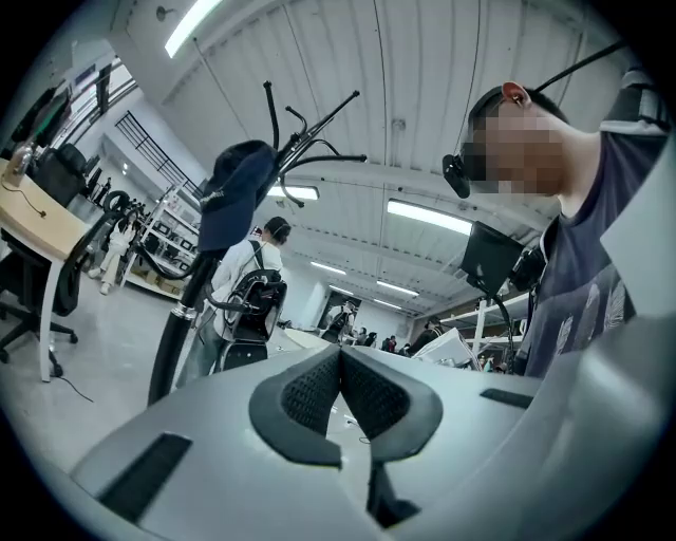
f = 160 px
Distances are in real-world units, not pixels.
distance from the spot at pixel (396, 224) to the spot at pixel (262, 256)? Tell me briefly. They're about 2.33 m apart.
The spot at pixel (262, 256) is how far from the camera? Tell me briefly. Somewhere near 0.98 m.
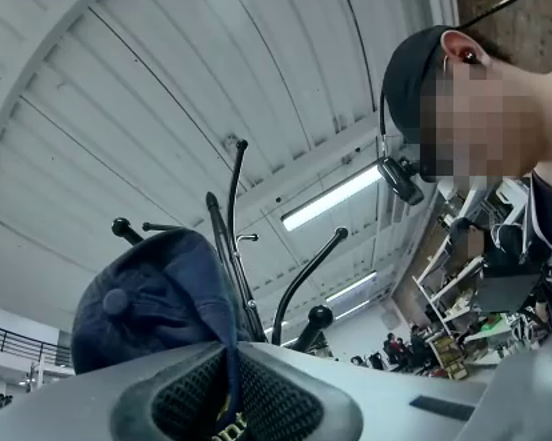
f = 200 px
distance from the spot at pixel (50, 288) to the cap at pixel (152, 308)? Tell me briefly. They're about 3.24 m apart.
The spot at pixel (50, 288) is how far from the camera? Tell me briefly. Somewhere near 1.51 m.
